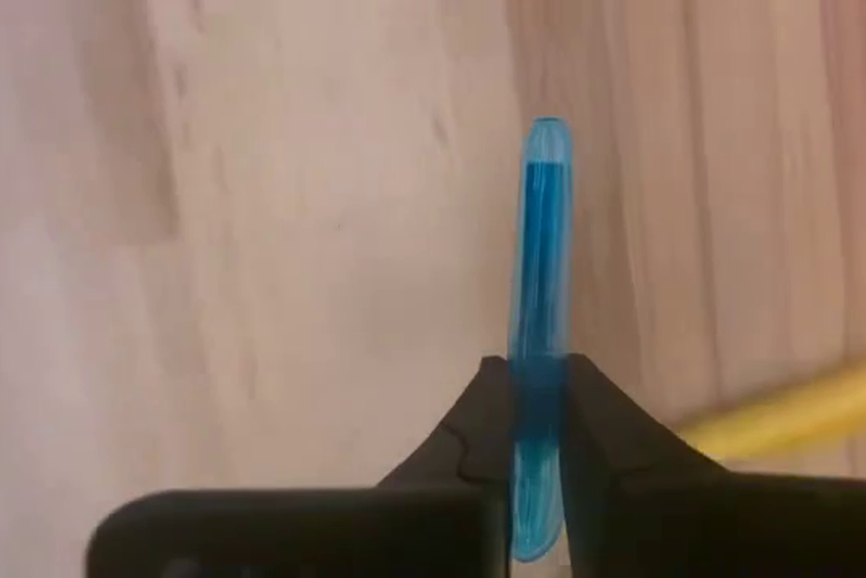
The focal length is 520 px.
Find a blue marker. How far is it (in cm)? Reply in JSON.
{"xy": [539, 318], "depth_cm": 10.5}
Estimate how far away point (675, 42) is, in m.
0.152
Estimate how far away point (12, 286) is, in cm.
17.3
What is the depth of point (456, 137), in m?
0.159
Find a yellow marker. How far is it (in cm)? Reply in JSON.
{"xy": [825, 410], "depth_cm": 15.8}
